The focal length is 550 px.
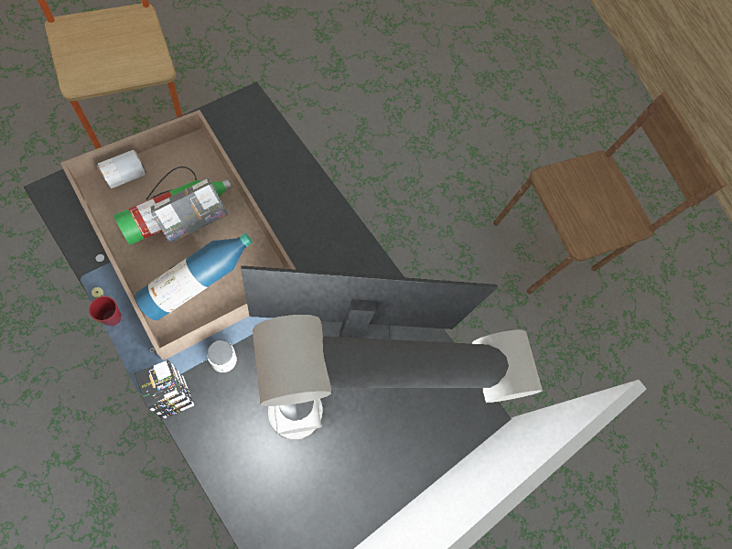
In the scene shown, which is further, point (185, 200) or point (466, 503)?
point (185, 200)

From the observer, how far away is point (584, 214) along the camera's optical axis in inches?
89.66

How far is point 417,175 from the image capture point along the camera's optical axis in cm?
277.3

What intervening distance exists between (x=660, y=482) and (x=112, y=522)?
2.257 m

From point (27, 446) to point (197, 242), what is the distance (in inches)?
48.87

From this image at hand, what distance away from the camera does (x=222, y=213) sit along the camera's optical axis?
144.5cm

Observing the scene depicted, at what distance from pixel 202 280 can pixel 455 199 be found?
1.703 metres

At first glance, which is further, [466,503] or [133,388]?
[133,388]

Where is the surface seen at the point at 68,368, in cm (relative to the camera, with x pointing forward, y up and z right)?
(220.1, -37.8, -120.0)

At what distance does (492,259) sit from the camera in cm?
266.2

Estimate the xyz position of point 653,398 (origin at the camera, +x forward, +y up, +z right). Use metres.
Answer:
(2.522, -0.573, 1.329)

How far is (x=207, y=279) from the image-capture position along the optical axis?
1331mm

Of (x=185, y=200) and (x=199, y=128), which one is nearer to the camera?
(x=185, y=200)

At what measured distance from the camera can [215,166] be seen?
1.608 meters

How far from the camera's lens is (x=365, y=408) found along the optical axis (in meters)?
1.423

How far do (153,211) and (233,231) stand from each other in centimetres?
23.2

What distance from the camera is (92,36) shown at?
2242 mm
